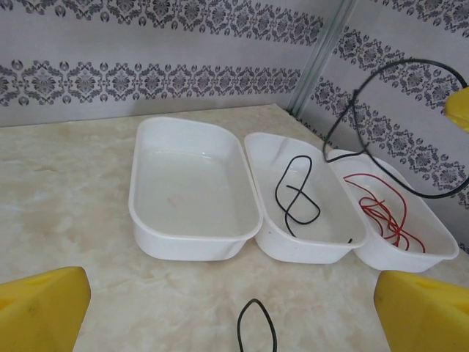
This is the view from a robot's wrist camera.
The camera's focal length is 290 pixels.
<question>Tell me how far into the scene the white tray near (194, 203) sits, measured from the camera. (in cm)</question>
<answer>Looks like 43.3 cm.</answer>
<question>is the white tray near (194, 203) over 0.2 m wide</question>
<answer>no</answer>
